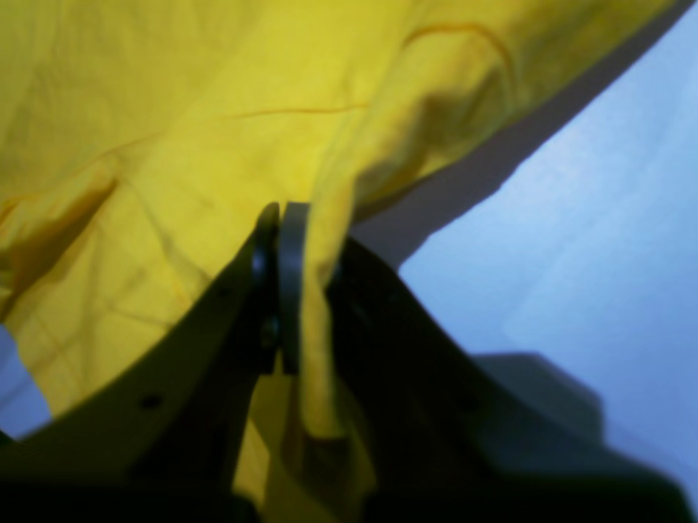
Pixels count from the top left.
<question>What's the range from the camera to the point at (613, 425)?</question>
<answer>4.5 inches</answer>
<question>How far is the point at (622, 259) from where the picture was taken?</question>
<answer>4.5 inches</answer>
<question>Pick the farther one: the point at (471, 381) or the point at (678, 308).</question>
<answer>the point at (678, 308)</answer>
<question>I'm trying to tell which is farther from the camera, the point at (159, 368) or the point at (648, 448).</question>
<answer>the point at (648, 448)</answer>
